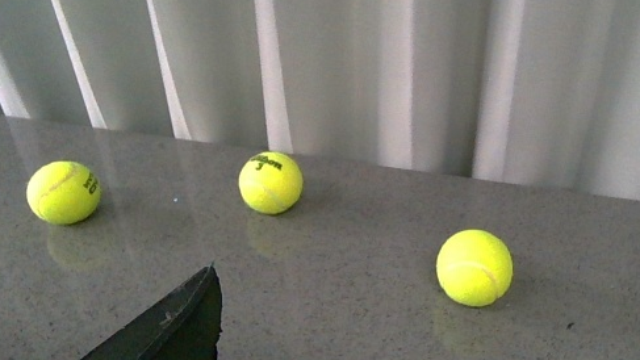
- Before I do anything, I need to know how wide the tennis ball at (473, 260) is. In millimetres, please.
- It measures about 65 millimetres.
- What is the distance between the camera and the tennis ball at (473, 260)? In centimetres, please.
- 44.6 centimetres or so.
